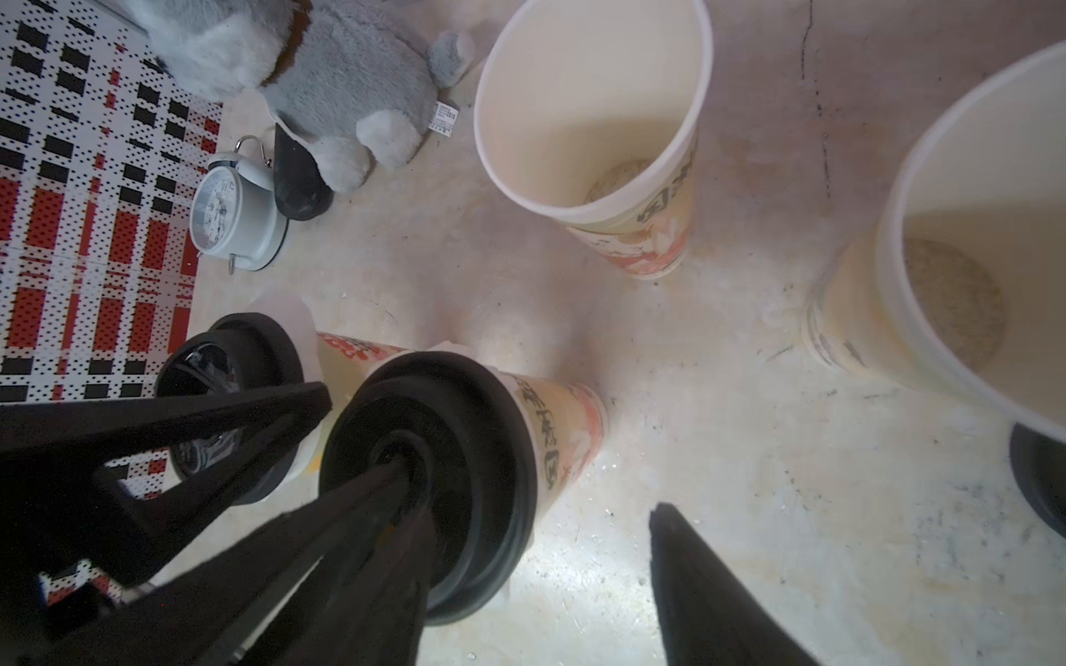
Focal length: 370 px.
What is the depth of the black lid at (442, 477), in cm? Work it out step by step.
Physical size ≈ 7.8 cm
Edge pixels: (365, 383), (515, 565)
Size in the image = √((515 - 365)² + (565 - 383)²) = 236 px
Distance = focal length × physical size / size in the image = 370 × 7.8 / 236 = 12.2 cm
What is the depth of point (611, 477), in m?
0.282
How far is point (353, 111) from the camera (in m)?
0.342
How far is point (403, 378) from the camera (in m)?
0.133
